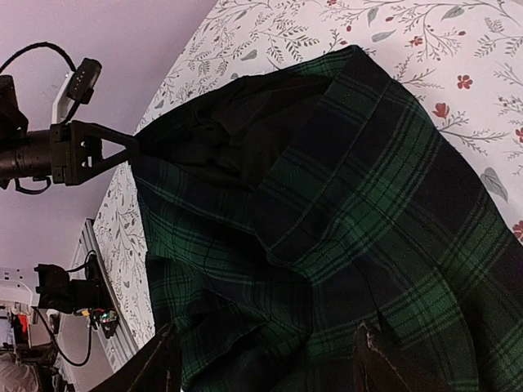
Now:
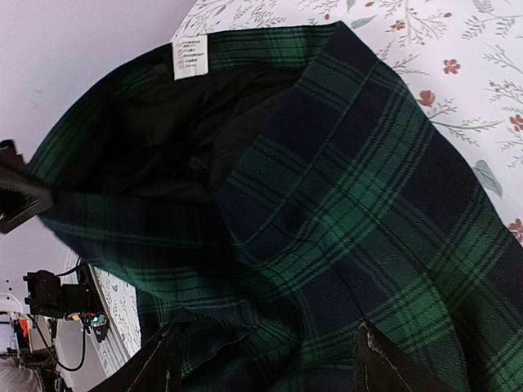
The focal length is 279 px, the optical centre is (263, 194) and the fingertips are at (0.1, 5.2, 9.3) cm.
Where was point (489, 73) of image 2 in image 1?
[498, 89]
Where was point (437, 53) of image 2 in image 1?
[452, 69]
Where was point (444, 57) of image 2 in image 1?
[458, 73]
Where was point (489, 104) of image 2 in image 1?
[497, 118]
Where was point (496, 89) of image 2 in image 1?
[504, 104]
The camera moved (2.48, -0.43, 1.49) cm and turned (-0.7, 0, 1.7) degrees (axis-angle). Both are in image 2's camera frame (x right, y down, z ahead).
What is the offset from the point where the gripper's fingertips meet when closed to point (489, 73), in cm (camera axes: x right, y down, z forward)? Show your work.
In image 1: (498, 89)
Lens distortion: too large to triangulate
Depth ~ 16.0 cm
Right of the camera ~ 18.5 cm
Down from the camera ~ -9.8 cm
Offset = (right, down, depth) - fingertips = (18.5, -9.8, 16.0) - (0.1, 5.2, 9.3) = (18.4, -15.0, 6.7) cm
Would closing now pinch that exact spot? no
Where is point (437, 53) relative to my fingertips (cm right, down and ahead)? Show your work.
In image 1: (452, 69)
Lens distortion: too large to triangulate
Depth ~ 19.0 cm
Right of the camera ~ 15.3 cm
Down from the camera ~ -12.4 cm
Offset = (right, down, depth) - fingertips = (15.3, -12.4, 19.0) - (0.1, 5.2, 9.3) = (15.2, -17.6, 9.7) cm
Would closing now pinch that exact spot? no
